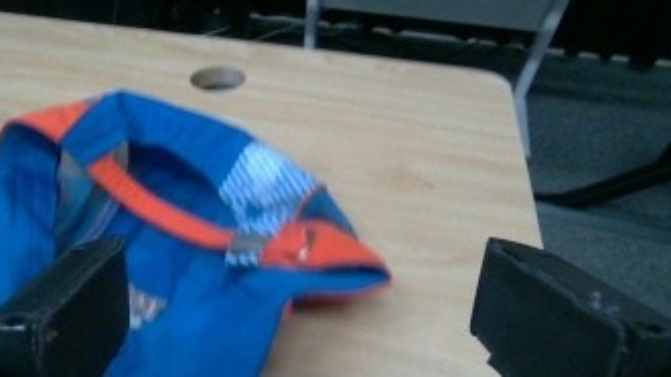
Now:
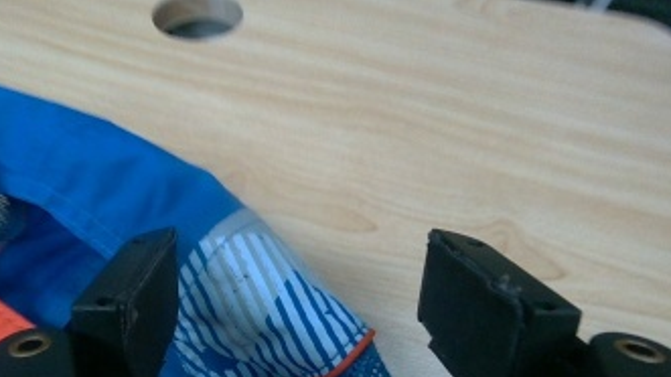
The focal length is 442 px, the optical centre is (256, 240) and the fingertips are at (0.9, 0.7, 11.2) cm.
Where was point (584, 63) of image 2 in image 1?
[451, 94]
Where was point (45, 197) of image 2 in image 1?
[165, 141]
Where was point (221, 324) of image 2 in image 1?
[255, 188]
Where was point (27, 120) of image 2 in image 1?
[156, 108]
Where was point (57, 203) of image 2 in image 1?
[171, 143]
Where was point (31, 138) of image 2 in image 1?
[159, 115]
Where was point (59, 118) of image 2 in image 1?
[170, 111]
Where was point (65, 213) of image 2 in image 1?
[175, 147]
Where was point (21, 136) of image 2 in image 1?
[154, 115]
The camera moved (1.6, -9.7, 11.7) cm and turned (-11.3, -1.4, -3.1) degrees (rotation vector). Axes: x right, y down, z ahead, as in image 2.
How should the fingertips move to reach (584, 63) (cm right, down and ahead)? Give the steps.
Same point in image 1: (451, 94)
Lens distortion: small
Without the rotation = (451, 94) rotated by (11.3, 1.4, 3.1) degrees = (493, -1)
Shift in x = 493 − 584 = -91 px
Pixels from centre = 493 − 256 = 237 px
Depth = (focal length × move right − pixels from centre × move ahead) / shift = (442 × 1.6 − 237 × 11.7) / (-91) = (707.2 − 2772.9) / (-91) = -2065.7 / (-91) = 22.7 cm
Right of the camera ≈ 17.1 cm
Down from the camera ≈ -9.1 cm
Offset = (right, down, depth) − fingertips = (17.1, -9.1, 22.7) − (0.9, 0.7, 11.2) = (16.2, -9.8, 11.5) cm
Between the fingers? no
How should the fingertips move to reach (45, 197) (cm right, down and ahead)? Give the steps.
Same point in image 1: (165, 141)
Lens distortion: small
Without the rotation = (165, 141) rotated by (11.3, 1.4, 3.1) degrees = (179, 40)
Shift in y = 40 − 197 = -157 px
Pixels from centre = 40 − 240 = -200 px
Depth = (focal length × move down − pixels from centre × move ahead) / shift = (442 × (-9.7) − (-200) × 11.7) / (-157) = (-4287.4 − (-2340)) / (-157) = -1947.4 / (-157) = 12.4 cm
Right of the camera = (x − centre x) × depth / focal length = (45 − 256) × 12.4 / 442 = -5.9 cm
Down from the camera = (y − centre y) × depth / focal length = (197 − 240) × 12.4 / 442 = -1.2 cm
Offset = (right, down, depth) − fingertips = (-5.9, -1.2, 12.4) − (0.9, 0.7, 11.2) = (-6.8, -1.9, 1.2) cm
Between the fingers? no
